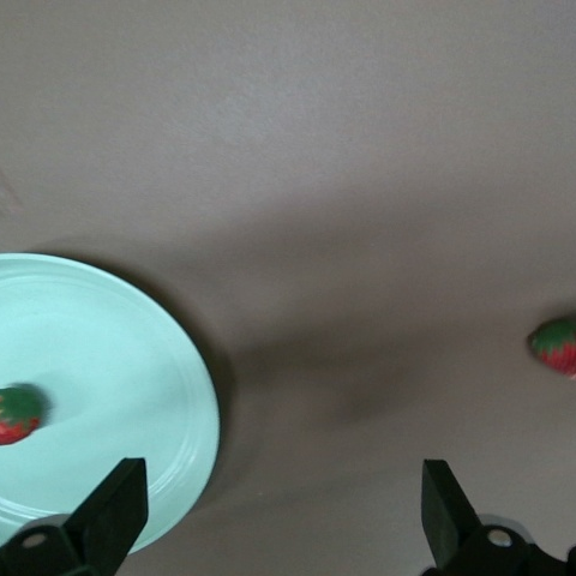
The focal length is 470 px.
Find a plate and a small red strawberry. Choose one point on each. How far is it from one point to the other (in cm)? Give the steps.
Plate: pixel (52, 323), depth ≈ 26.9 cm
Small red strawberry: pixel (9, 417), depth ≈ 25.6 cm
Difference in the image plane ≈ 5.4 cm
Depth difference = 26.9 - 25.6 = 1.3 cm
Straight-line distance = sqrt(difference in the image plane^2 + depth difference^2) = sqrt(5.4^2 + 1.3^2) = 5.6 cm
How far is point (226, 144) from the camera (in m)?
0.26
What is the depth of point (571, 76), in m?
0.26
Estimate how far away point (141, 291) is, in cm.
25.0
